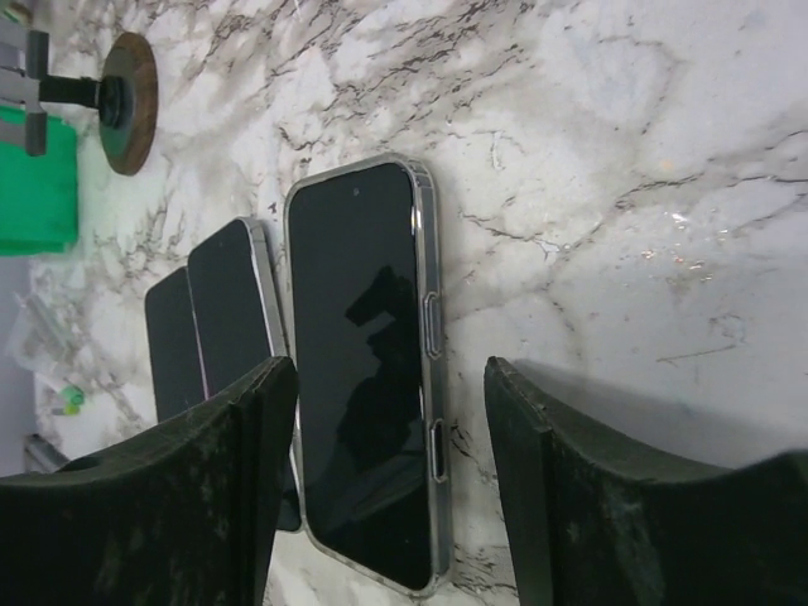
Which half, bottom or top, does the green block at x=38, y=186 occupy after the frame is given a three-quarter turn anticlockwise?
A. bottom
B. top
B
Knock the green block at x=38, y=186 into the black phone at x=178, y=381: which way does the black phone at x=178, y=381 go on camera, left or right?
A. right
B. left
A
